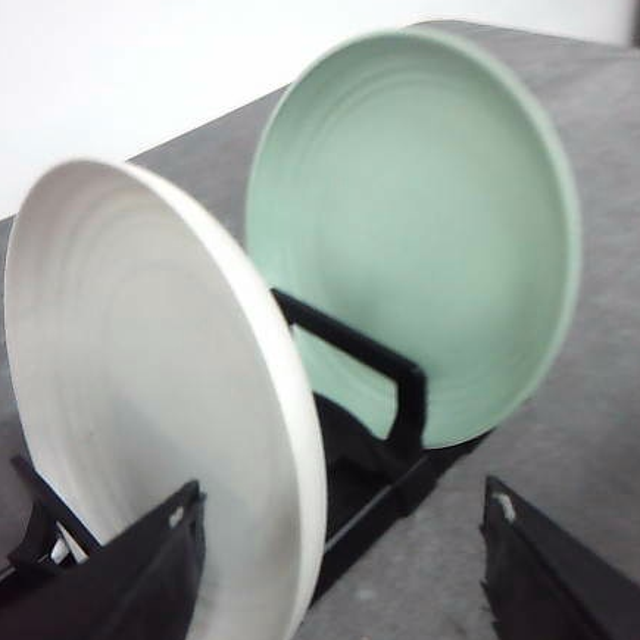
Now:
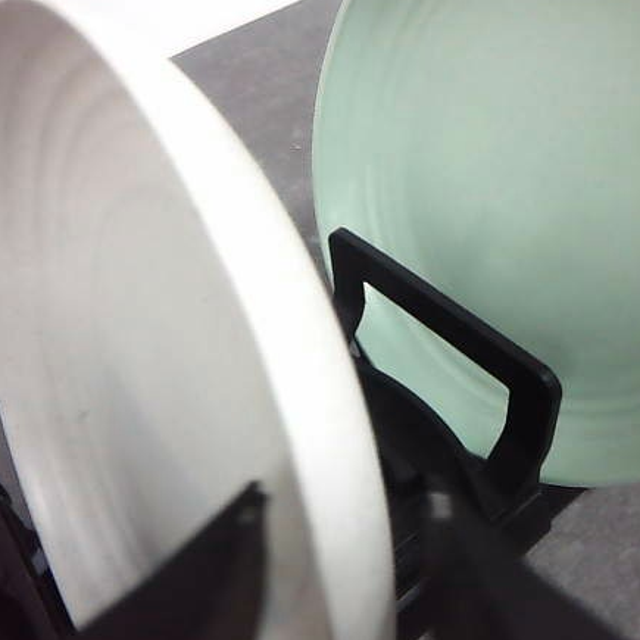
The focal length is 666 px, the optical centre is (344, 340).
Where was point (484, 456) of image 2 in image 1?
[384, 437]
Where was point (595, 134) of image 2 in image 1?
[434, 214]
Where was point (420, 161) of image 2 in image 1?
[324, 238]
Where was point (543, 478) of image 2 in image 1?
[424, 446]
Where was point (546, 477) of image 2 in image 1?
[426, 444]
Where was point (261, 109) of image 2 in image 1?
hidden
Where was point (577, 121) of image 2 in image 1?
[422, 206]
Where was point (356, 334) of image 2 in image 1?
hidden
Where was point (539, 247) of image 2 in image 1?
[409, 291]
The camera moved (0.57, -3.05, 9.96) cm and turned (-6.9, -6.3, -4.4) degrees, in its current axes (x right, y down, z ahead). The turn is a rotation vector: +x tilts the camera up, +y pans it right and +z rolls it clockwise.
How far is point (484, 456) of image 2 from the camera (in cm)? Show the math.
Match in image 1: (384, 437)
Lens distortion: small
Without the rotation = (384, 437) rotated by (6.9, 6.3, 4.4) degrees = (453, 362)
Disparity in y = 362 - 456 = -94 px
Pixels from centre = 362 - 340 = 22 px
Depth = (focal length * move down - pixels from centre * move ahead) / disparity = (666 * (-3.05) - 22 * 9.96) / (-94) = (-2031.3 - 219.12) / (-94) = -2250.42 / (-94) = 23.9 cm
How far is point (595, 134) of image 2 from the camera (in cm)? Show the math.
Match in image 1: (434, 214)
Lens distortion: small
Without the rotation = (434, 214) rotated by (6.9, 6.3, 4.4) degrees = (527, 135)
Disparity in x = 527 - 595 = -68 px
Pixels from centre = 527 - 344 = 183 px
Depth = (focal length * move right - pixels from centre * move ahead) / disparity = (666 * 0.57 - 183 * 9.96) / (-68) = (379.62 - 1822.68) / (-68) = -1443.06 / (-68) = 21.2 cm
